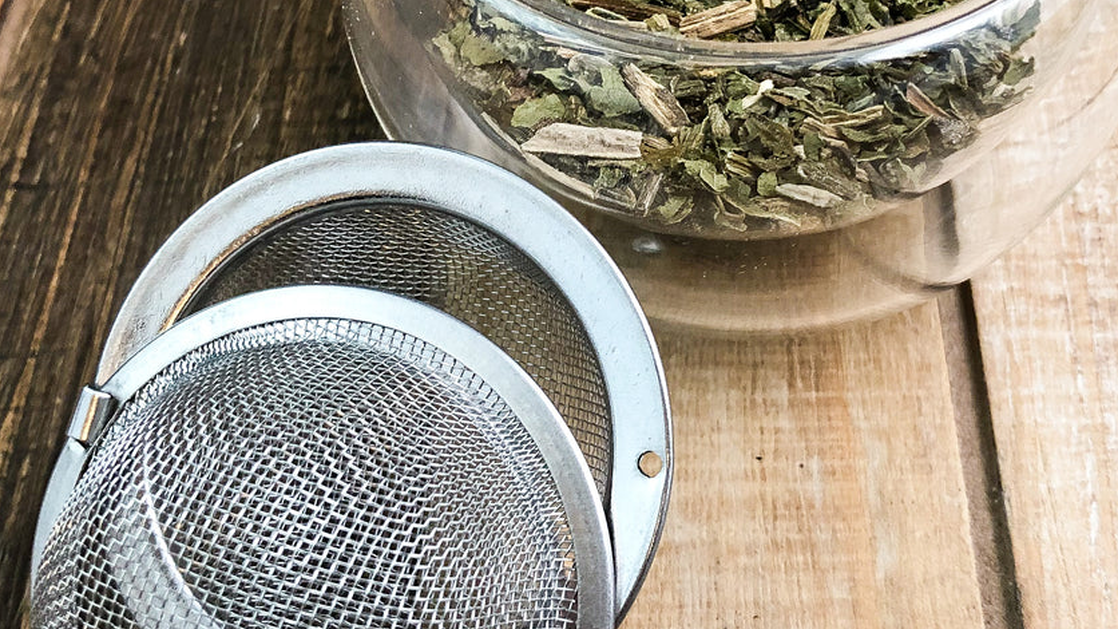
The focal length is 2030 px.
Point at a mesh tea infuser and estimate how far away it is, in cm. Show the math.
Location: (459, 276)
Endpoints: (221, 194), (667, 403)
Size in pixels = √((667 - 221)² + (403 - 194)²) = 493 px
Actual size ≈ 4.7 cm
Distance = focal length · actual size / size in pixels = 2030 · 4.7 / 493 = 19.4 cm
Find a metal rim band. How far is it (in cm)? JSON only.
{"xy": [574, 513], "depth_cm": 17.7}
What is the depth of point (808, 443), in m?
0.202
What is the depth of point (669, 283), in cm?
20.4
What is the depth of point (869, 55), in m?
0.181
